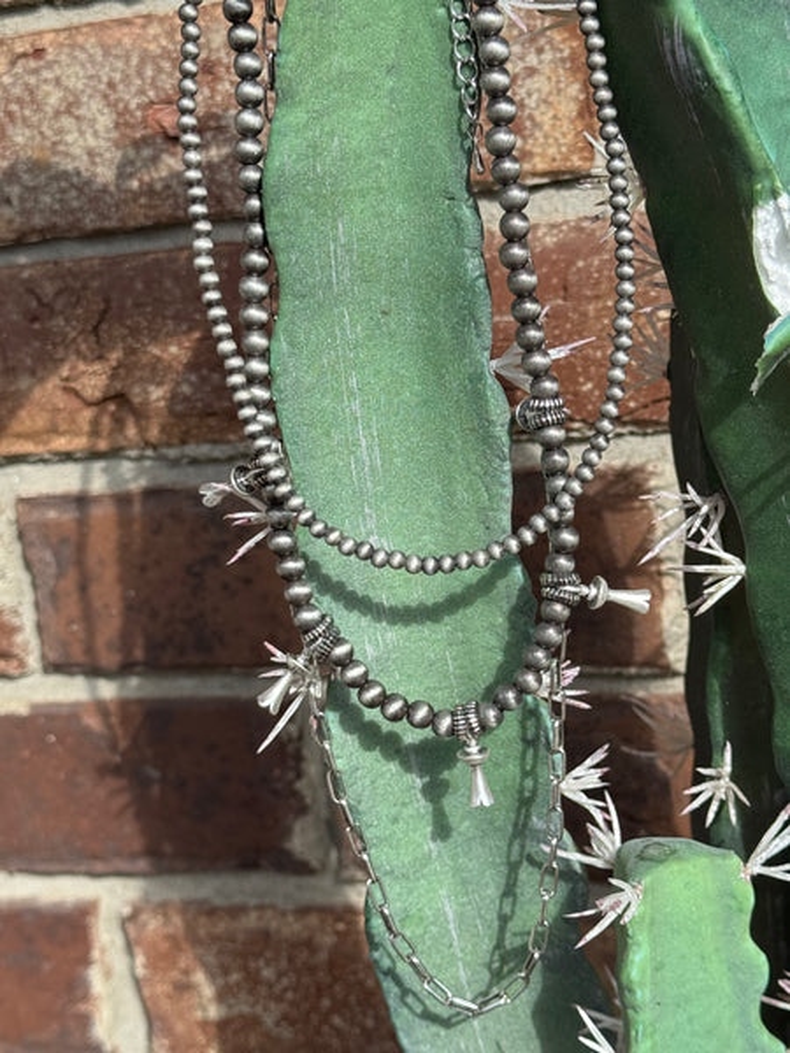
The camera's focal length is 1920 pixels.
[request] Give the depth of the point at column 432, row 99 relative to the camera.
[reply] 21.0 in
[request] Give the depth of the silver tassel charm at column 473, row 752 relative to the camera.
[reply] 21.4 in
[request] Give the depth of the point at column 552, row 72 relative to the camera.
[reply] 28.1 in
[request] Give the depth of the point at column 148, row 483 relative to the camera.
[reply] 29.8 in
